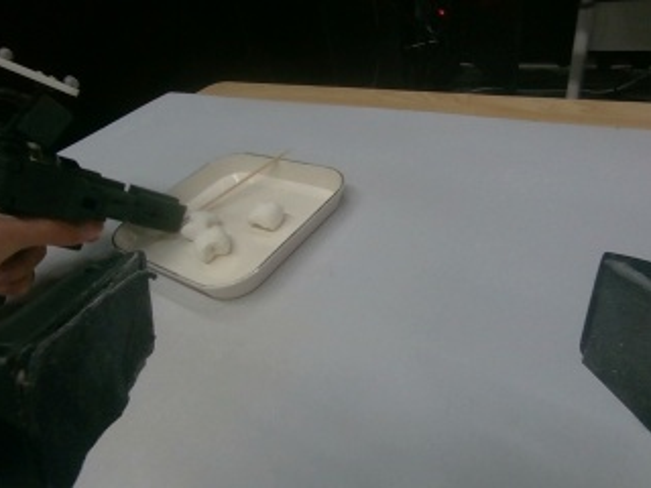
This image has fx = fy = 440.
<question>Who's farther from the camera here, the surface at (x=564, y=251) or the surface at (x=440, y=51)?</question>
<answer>surface at (x=440, y=51)</answer>
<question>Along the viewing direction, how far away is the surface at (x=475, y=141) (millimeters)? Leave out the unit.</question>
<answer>391</answer>
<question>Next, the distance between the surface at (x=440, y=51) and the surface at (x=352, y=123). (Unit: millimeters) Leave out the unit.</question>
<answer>1665</answer>
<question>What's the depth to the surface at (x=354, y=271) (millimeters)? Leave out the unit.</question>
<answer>290</answer>
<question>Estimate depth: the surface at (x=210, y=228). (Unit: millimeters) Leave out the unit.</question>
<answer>327</answer>
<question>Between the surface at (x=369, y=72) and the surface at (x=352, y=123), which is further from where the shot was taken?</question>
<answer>surface at (x=369, y=72)</answer>
